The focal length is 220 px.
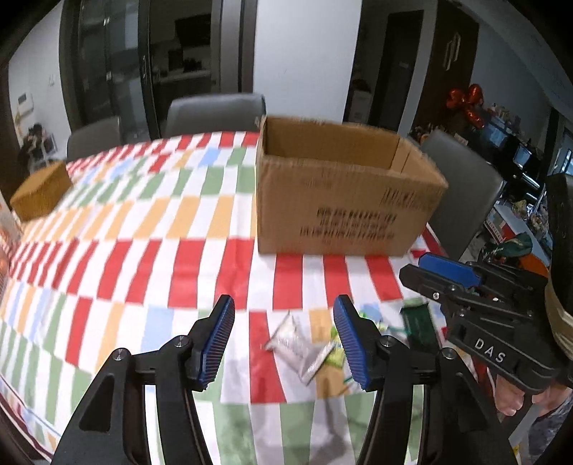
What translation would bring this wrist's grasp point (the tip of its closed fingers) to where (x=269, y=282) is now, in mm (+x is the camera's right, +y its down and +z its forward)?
(-19, 16, 149)

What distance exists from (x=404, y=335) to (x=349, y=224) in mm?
163

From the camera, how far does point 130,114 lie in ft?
3.78

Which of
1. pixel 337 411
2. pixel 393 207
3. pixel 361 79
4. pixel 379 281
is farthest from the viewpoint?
pixel 361 79

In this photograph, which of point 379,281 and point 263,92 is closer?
point 379,281

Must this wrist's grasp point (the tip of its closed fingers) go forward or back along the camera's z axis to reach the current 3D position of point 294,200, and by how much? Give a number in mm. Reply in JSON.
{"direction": "forward", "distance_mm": 99}

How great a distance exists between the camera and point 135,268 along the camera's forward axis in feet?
0.90

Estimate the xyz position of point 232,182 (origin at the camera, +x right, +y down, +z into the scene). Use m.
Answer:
(-0.103, -0.121, 0.423)

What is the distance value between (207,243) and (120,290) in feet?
0.50

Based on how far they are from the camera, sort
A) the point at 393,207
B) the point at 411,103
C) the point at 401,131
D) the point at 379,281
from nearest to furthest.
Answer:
the point at 393,207
the point at 379,281
the point at 411,103
the point at 401,131

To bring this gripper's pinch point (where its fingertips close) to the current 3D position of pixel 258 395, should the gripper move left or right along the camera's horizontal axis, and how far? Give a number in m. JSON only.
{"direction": "left", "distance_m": 0.026}

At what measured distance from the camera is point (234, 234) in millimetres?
331

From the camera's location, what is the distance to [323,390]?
7.62 inches

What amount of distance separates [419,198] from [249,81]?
1291mm

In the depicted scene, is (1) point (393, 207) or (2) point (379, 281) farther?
(2) point (379, 281)

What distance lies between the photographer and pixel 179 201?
37.6 centimetres

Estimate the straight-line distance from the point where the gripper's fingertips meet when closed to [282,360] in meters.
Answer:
0.12

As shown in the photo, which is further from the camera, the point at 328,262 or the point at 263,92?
the point at 263,92

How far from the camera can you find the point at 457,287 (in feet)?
0.33

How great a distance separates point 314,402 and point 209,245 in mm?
251

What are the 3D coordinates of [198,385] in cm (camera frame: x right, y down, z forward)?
(-3.0, 5.0, 6.2)

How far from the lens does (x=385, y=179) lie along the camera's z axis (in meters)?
0.20

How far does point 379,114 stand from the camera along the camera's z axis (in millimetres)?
2661

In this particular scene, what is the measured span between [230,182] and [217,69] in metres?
1.35

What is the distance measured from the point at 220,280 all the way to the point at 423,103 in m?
2.62

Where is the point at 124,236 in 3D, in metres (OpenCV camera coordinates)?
(-0.277, -0.011, 0.311)

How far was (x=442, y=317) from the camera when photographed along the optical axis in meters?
0.25
